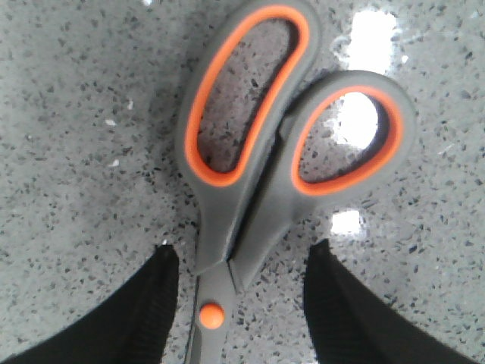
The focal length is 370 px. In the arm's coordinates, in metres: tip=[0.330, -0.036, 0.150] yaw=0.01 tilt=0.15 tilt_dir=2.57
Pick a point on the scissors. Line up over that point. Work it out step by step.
Scissors: at (251, 202)
Spot straight below the gripper: (248, 238)
Error right in the image ≈ 0.000 m
Error up in the image ≈ 0.013 m
Image right, in the arm's axes = (cos(yaw), sin(yaw)) = (cos(0.01), sin(0.01)) = (1.000, 0.010)
Image up, in the arm's axes = (-sin(yaw), cos(yaw)) = (-0.010, 1.000)
Move = error right · image right + error up · image up = 0.000 · (1.000, 0.010) + 0.013 · (-0.010, 1.000) = (0.000, 0.013) m
Target = tip + move = (0.330, -0.036) + (0.000, 0.013) = (0.330, -0.023) m
Distance to move = √(0.000² + 0.013²) = 0.013 m
Lined up already (within 0.02 m)? 0.013 < 0.02, so yes
